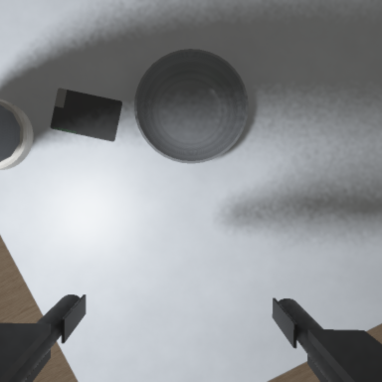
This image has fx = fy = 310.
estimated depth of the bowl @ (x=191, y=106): 40.0 cm.
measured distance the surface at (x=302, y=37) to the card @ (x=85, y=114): 29.8 cm.
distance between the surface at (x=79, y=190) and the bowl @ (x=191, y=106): 18.3 cm.
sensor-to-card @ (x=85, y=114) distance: 39.6 cm.
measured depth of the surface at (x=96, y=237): 40.1 cm.
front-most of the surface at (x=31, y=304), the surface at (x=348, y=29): The surface at (x=348, y=29).
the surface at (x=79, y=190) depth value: 39.9 cm.
